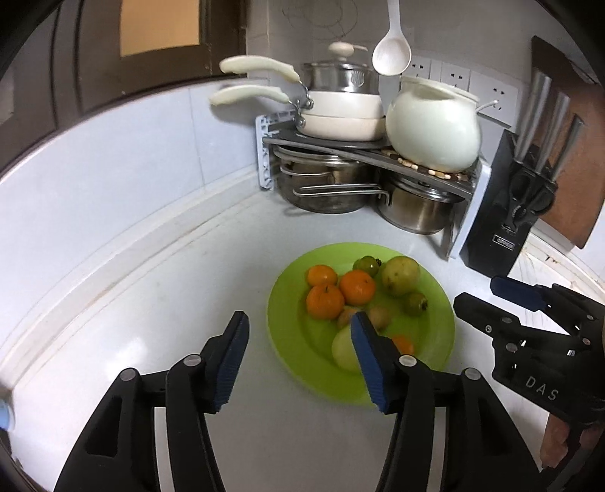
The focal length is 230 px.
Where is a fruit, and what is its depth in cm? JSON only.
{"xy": [324, 299], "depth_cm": 23.5}
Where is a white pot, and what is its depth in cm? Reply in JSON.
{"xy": [431, 118], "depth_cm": 22.4}
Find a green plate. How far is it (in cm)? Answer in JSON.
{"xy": [301, 339], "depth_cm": 22.7}
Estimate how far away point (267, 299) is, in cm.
28.2
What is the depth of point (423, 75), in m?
0.319
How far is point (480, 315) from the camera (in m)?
0.110
